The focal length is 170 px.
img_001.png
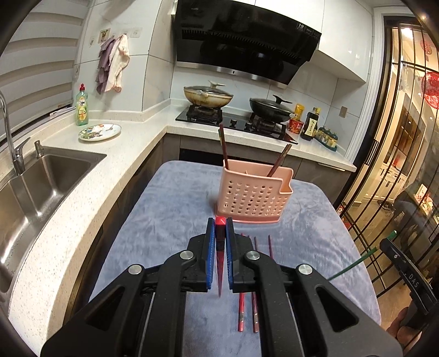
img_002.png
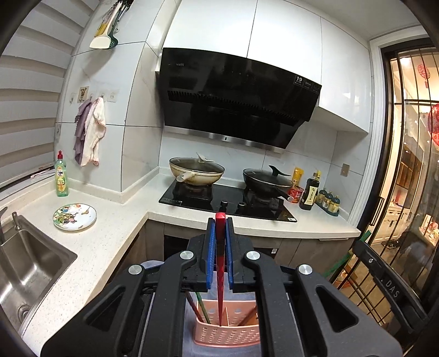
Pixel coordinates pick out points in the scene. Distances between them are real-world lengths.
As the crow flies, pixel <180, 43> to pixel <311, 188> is 119.6 centimeters.
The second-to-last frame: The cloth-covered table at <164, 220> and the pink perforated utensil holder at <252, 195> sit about 22.3 centimeters from each other.
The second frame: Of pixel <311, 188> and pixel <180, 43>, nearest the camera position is pixel <180, 43>.
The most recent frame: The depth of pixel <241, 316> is 28.9 centimeters.
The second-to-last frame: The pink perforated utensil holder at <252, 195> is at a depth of 39.4 centimeters.
